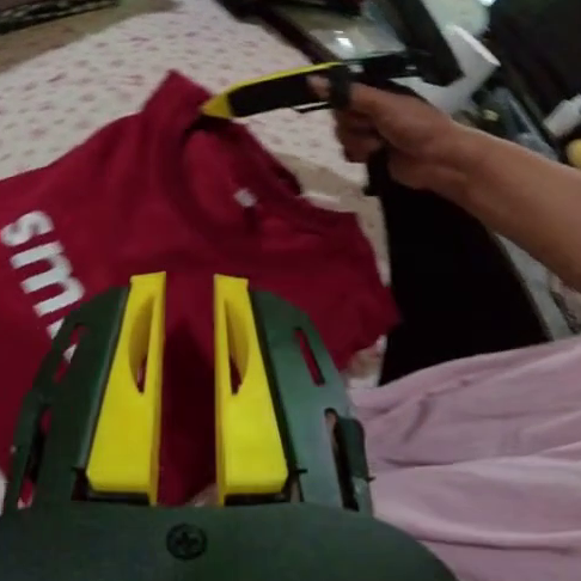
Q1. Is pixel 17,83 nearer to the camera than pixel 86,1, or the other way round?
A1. Pixel 17,83.

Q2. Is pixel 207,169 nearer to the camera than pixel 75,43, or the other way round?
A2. Pixel 207,169.

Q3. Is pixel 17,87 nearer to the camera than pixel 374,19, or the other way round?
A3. Pixel 17,87.

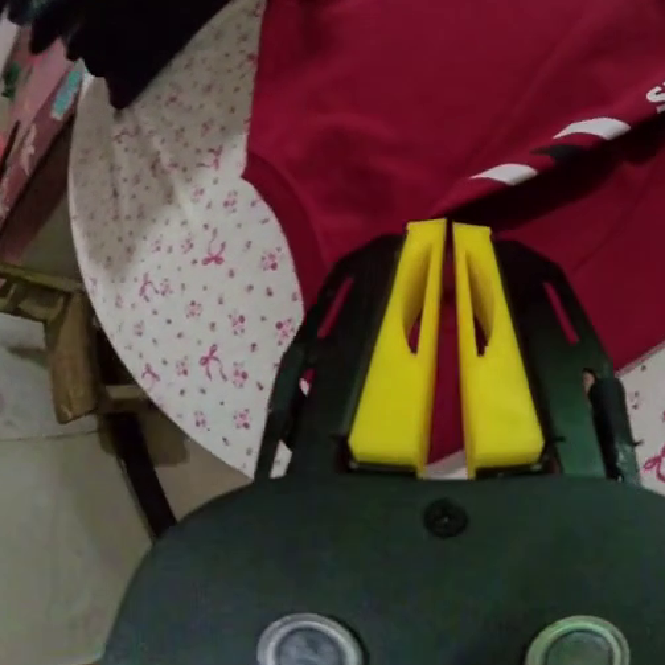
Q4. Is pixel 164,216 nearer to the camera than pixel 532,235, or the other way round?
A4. Pixel 532,235.

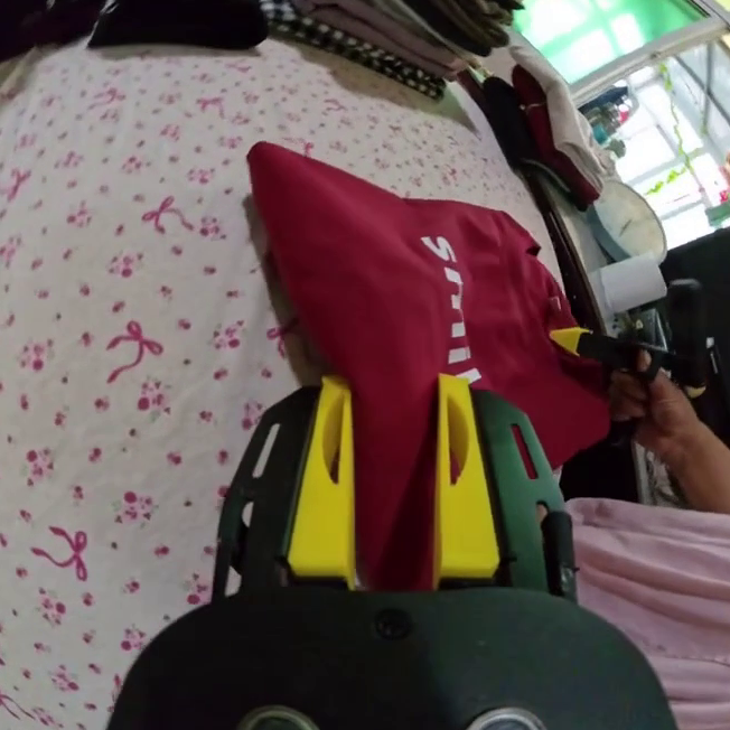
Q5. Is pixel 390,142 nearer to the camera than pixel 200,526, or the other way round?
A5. Pixel 200,526.

